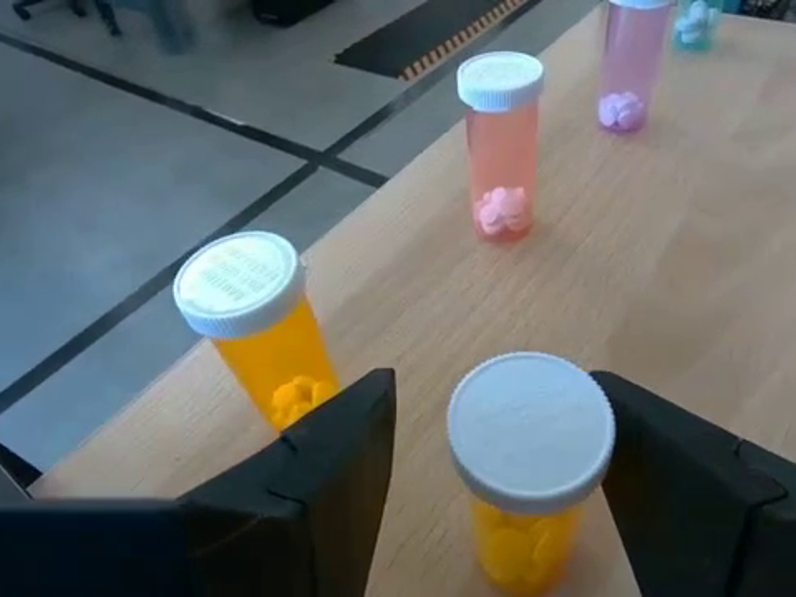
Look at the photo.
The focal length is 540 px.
If the image were mirrored left-to-right, which side would the orange bottle @ [251, 324] be on relative to the light pink bottle @ [498, 150], left or right?
right
If the camera were pointing due south, would the light pink bottle @ [498, 150] be east or west of the deep pink bottle @ [632, 67]?
east
Relative to the orange bottle @ [251, 324], does the deep pink bottle @ [632, 67] belong to the background or the foreground of the shot?
the background
For someone standing behind the camera and facing the same way, is the deep pink bottle @ [632, 67] to their left or right of the orange bottle @ [251, 324]?
right
